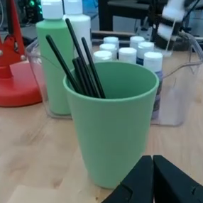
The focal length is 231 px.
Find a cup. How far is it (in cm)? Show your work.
Location: (114, 124)
Edge pixels: (76, 132), (151, 112)
Apparent size = √((151 - 76)² + (132 - 112)²) = 78 px
True size ≈ 7.3 cm
Distance = focal length · true size / apparent size = 231 · 7.3 / 78 = 21.6 cm
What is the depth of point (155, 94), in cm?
20.3
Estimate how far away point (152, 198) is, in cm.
6.7
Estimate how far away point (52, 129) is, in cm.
34.9
